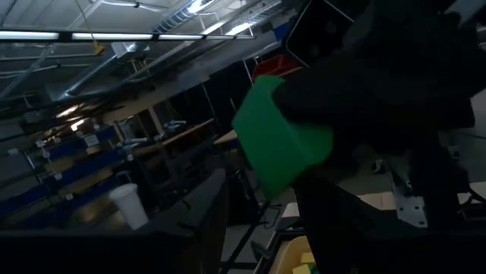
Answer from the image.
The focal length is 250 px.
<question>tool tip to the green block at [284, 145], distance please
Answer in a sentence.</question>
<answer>Right now, the green block at [284, 145] is 1.0in from the gripper tips.</answer>
